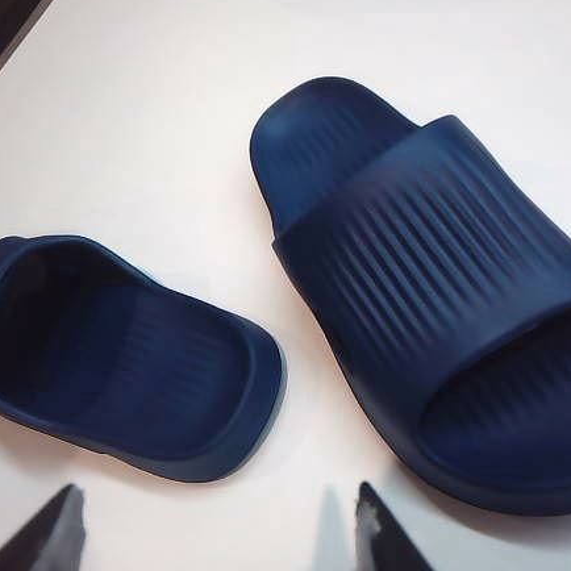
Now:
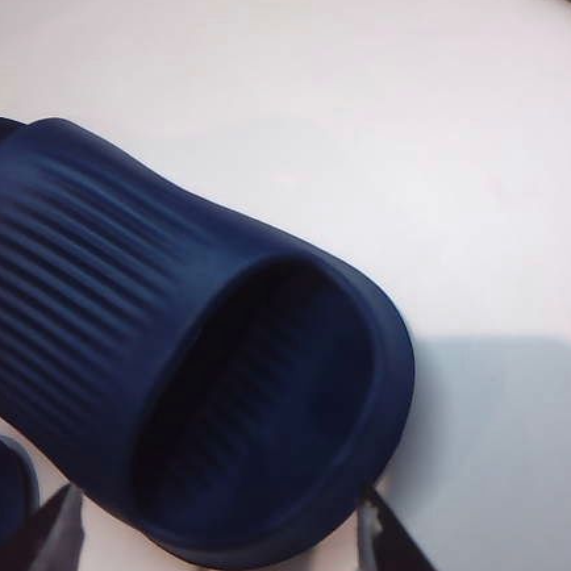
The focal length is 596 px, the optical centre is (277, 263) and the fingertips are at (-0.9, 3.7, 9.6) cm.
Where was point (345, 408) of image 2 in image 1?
out of view
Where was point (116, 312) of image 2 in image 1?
[462, 292]
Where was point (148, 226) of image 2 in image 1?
[507, 238]
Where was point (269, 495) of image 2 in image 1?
[537, 464]
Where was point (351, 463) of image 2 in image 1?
out of view
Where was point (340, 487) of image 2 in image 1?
out of view
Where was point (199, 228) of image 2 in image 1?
[548, 253]
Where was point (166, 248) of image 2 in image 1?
[517, 259]
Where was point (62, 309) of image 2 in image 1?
[419, 275]
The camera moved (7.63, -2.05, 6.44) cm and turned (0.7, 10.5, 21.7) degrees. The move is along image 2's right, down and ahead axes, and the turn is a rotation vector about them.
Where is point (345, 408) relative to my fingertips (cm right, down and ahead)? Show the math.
In image 1: out of view, so can't triangulate
Depth by eye: about 16.3 cm
Right of the camera = (x - centre x) * depth / focal length = (345 - 277) * 16.3 / 596 = 1.9 cm
Down from the camera = (y - centre y) * depth / focal length = (408 - 263) * 16.3 / 596 = 4.0 cm
From the fingertips = (right, down, depth) - fingertips = (1.9, 4.0, 16.3) - (-0.9, 3.7, 9.6) = (2.8, 0.3, 6.7) cm
Between the fingers? no
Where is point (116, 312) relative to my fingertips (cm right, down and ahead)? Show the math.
In image 1: (462, 292)
Lens distortion: small
Corrected for the turn = (462, 292) rotated by (-0.7, -10.5, -21.7) degrees = (349, 250)
Disparity in x = 349 - 116 = 233 px
Pixels from centre = 349 - 277 = 72 px
Depth = (focal length * move right - pixels from centre * move ahead) / disparity = (596 * 7.63 - 72 * 6.44) / 233 = (4547.48 - 463.68) / 233 = 4083.8 / 233 = 17.5 cm
Right of the camera = (x - centre x) * depth / focal length = (116 - 277) * 17.5 / 596 = -4.7 cm
Down from the camera = (y - centre y) * depth / focal length = (312 - 263) * 17.5 / 596 = 1.4 cm
From the fingertips = (right, down, depth) - fingertips = (-4.7, 1.4, 17.5) - (-0.9, 3.7, 9.6) = (-3.8, -2.3, 7.9) cm
Between the fingers? no
